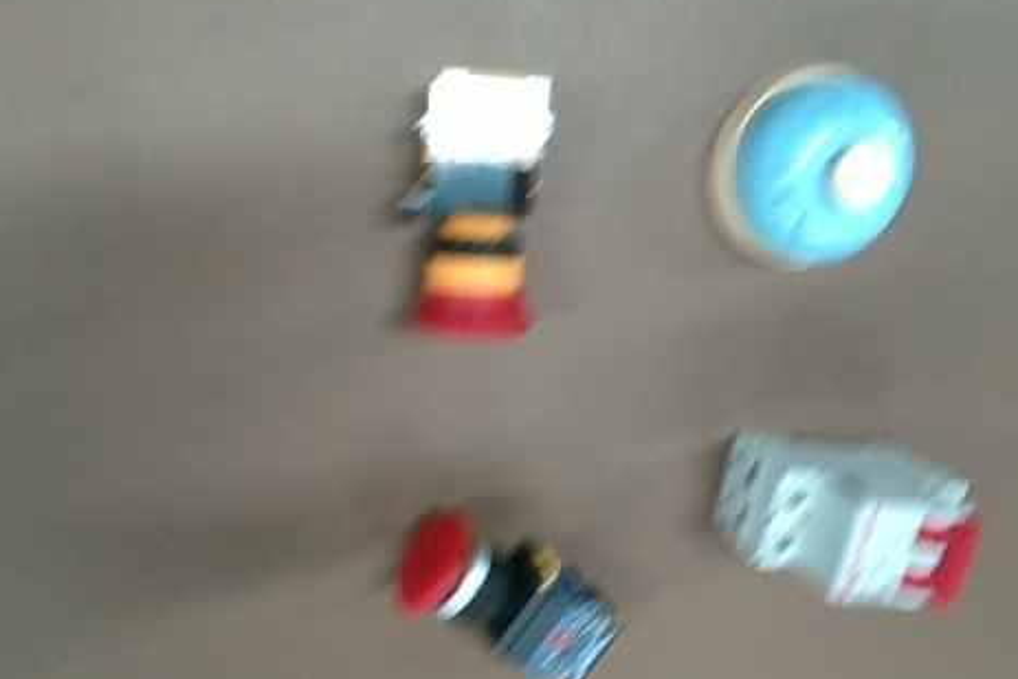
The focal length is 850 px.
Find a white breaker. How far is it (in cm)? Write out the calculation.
Pixel: (845, 521)
Endpoints: (713, 510), (977, 538)
Span in the image = √((977 - 713)² + (538 - 510)²) = 265 px
Actual span ≈ 9.3 cm
Distance = focal length × actual span / span in the image = 850 × 9.3 / 265 = 29.8 cm
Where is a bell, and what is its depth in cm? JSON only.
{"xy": [812, 168], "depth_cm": 26.7}
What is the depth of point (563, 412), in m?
0.31
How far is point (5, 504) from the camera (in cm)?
27.9
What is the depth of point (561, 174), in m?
0.28
